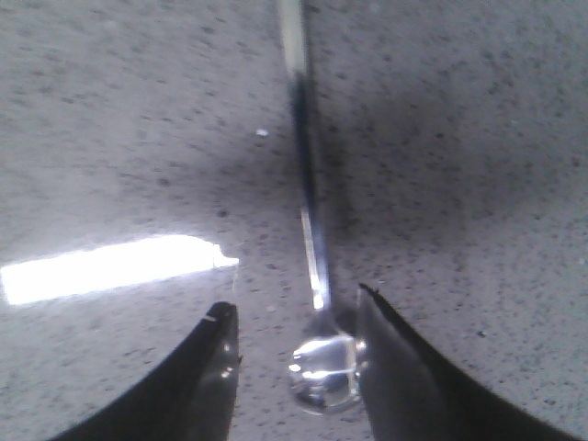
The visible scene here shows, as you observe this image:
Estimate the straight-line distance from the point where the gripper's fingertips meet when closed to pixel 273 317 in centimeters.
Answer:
8.0

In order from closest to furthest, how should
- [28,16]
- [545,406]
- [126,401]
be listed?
[126,401] < [28,16] < [545,406]

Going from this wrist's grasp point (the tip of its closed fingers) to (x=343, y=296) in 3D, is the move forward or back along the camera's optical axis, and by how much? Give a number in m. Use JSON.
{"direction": "forward", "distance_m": 0.078}

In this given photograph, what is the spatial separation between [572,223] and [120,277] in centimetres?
19.2

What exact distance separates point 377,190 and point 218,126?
7.0 cm

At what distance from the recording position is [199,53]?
0.175 meters

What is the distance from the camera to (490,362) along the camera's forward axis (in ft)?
0.672

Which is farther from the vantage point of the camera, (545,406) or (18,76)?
(545,406)

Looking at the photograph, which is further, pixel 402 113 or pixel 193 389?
pixel 402 113

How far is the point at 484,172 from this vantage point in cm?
18.9

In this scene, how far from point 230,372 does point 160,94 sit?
11.6 cm

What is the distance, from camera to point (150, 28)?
6.78 inches

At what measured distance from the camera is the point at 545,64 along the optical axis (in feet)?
0.600

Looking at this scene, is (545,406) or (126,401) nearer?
(126,401)

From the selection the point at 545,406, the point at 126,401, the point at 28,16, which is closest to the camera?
the point at 126,401

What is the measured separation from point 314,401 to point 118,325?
91 mm

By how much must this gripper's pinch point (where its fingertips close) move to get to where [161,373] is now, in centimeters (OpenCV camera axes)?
(-2.6, -0.3, -3.6)

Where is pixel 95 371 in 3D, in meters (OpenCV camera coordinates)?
(-0.083, 0.069, 0.194)

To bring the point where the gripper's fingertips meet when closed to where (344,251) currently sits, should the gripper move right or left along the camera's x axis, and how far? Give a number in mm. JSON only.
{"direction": "right", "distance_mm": 19}

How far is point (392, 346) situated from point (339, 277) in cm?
10.6

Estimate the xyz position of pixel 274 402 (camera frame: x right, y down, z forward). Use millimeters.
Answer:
(-8, 86, 202)

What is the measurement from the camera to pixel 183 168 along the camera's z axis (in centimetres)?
18.2

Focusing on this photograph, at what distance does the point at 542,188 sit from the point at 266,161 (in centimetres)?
11.6

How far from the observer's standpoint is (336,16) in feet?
0.576

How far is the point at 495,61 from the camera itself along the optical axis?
182mm

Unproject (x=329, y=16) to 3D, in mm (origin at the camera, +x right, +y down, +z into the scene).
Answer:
(15, -74, 175)

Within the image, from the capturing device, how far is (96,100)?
6.91 inches
